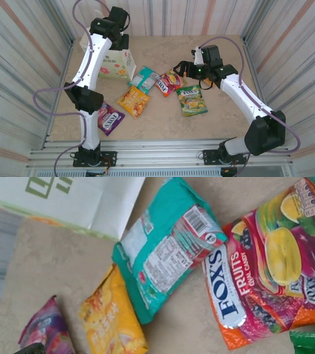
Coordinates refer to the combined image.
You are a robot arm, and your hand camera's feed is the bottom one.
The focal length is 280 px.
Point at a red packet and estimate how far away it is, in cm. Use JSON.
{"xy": [288, 268], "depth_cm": 24.5}
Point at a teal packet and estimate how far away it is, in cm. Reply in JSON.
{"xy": [161, 250], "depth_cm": 33.3}
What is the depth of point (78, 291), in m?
0.477
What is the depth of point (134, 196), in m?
0.390
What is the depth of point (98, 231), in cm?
37.1
